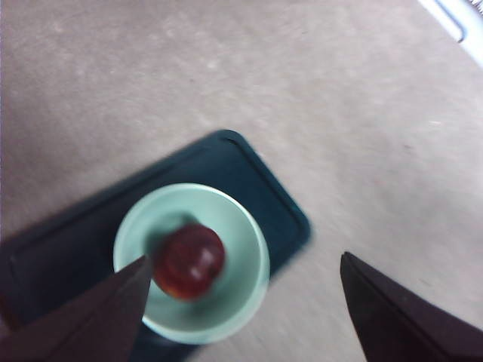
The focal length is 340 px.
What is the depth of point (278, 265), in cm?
35.7
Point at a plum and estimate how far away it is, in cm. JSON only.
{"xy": [189, 260], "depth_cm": 28.6}
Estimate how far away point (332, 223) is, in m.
0.41
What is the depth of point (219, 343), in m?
0.31
